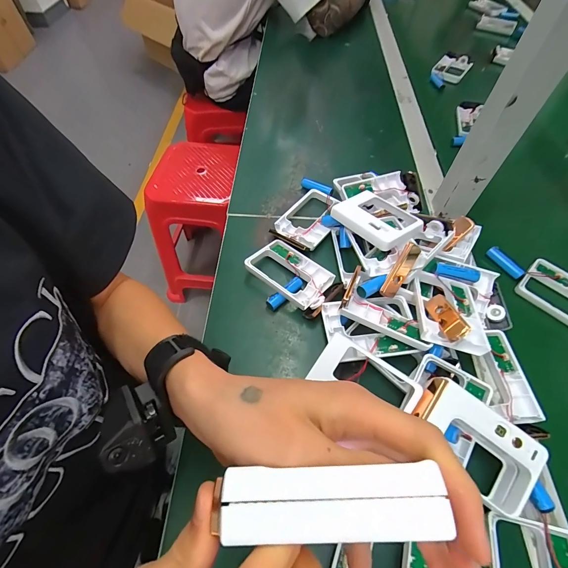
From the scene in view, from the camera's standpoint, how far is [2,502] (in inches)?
7.83

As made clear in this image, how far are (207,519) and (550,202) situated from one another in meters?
0.805

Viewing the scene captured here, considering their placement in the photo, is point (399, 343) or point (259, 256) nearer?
point (399, 343)

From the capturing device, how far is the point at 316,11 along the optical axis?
2.366 ft

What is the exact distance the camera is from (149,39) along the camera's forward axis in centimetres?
194.4

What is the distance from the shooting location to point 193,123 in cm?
116.4

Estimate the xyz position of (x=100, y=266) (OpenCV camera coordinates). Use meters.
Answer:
(-0.166, -0.016, 0.283)

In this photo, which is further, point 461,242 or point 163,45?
point 163,45

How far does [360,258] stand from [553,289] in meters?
0.260

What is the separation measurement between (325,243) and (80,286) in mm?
283

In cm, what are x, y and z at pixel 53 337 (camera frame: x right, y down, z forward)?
(-15.7, 3.6, 21.3)

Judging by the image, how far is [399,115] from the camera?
1.972 feet

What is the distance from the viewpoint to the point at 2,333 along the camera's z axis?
183 millimetres

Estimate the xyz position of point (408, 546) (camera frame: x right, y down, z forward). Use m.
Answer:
(0.093, 0.196, 0.234)

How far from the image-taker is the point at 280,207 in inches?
18.31

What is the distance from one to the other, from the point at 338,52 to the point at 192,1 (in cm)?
44.3

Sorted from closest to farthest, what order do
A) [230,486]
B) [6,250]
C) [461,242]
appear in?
[230,486], [6,250], [461,242]

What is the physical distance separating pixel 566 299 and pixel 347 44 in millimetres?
741

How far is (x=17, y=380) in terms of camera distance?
7.47 inches

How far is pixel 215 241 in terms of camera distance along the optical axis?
1332mm

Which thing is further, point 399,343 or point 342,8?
point 342,8

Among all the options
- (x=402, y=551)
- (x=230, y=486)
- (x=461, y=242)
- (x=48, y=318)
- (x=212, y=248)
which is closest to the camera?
(x=230, y=486)

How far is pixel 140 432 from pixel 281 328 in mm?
189
